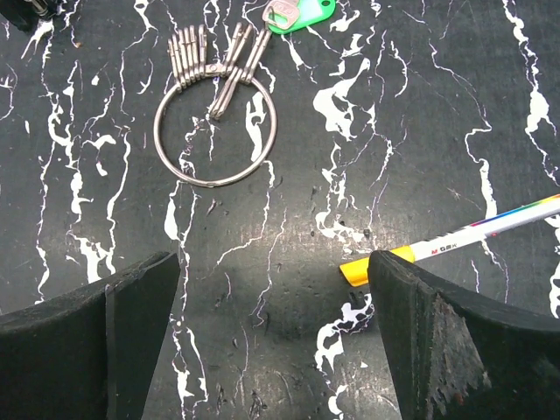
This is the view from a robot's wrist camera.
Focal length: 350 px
Depth to pixel (122, 97), please. Report lengths in mm. About 243 mm
how far away is the green tag at pixel (297, 14) from the camera in this shot
Report lengths in mm. About 237 mm
How far back from the lens is the orange cap at pixel (357, 271) (mm)? About 197 mm
Compute the norm of the vector from the green tag at pixel (297, 14) to the orange cap at pixel (357, 271). Report lengths in mm. About 179 mm
how far apart pixel (64, 279) and pixel (64, 354)
Report lengths in mm. About 188 mm
At what distance from the camera does pixel (301, 193) appear (mm)? About 219 mm
Depth-wise, which is further back, pixel (390, 52) or pixel (64, 354)? Pixel (390, 52)
